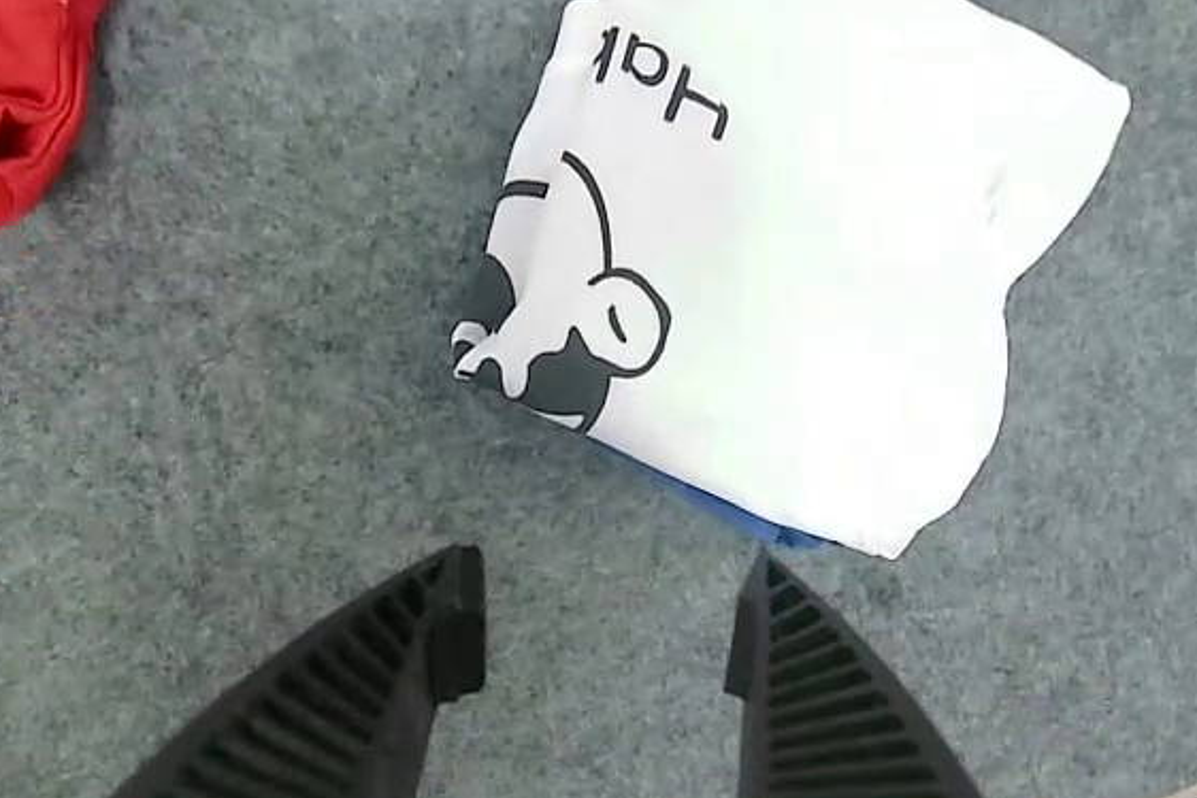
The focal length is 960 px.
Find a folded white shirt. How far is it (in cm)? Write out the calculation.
Pixel: (808, 233)
Endpoints: (527, 114), (1004, 309)
Apparent size = √((1004 − 527)² + (309 − 114)²) = 515 px
Actual size ≈ 14.0 cm
Depth = focal length × actual size / apparent size = 960 × 14.0 / 515 = 26.1 cm
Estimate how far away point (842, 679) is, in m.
0.104
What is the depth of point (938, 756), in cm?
9.2
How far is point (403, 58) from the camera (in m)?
0.275
